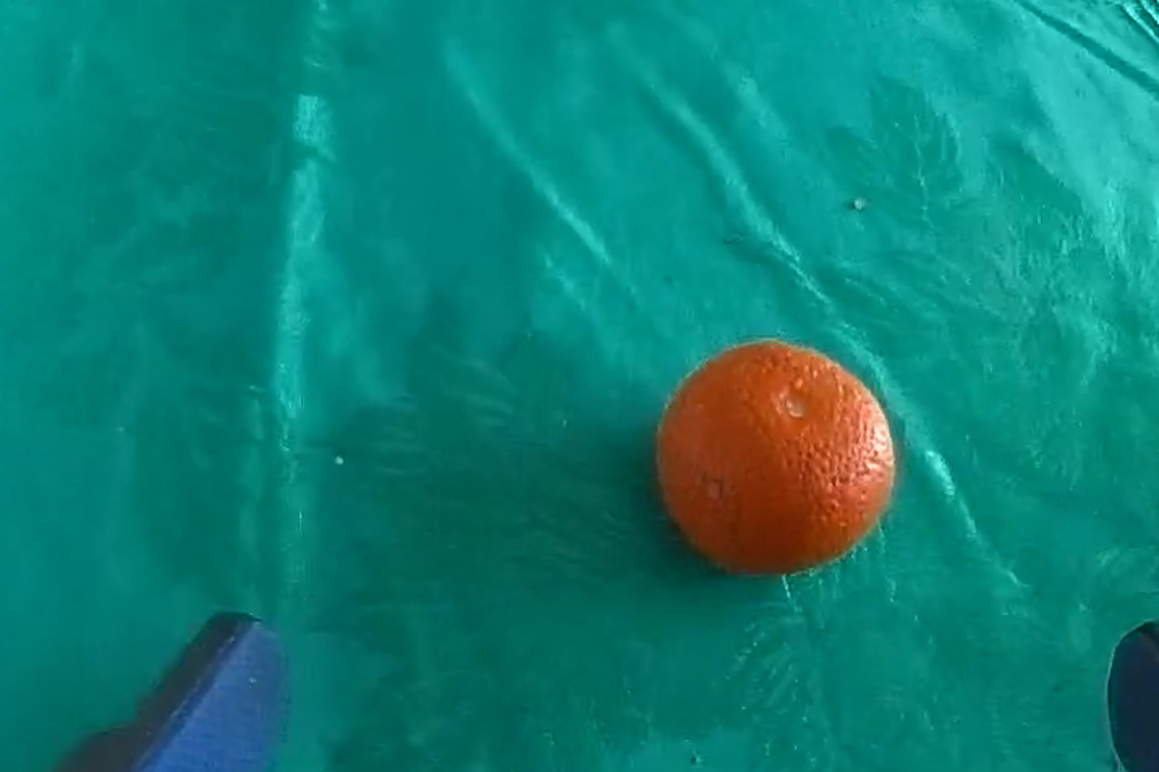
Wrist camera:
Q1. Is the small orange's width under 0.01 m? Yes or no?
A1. no

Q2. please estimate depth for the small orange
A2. 0.131 m

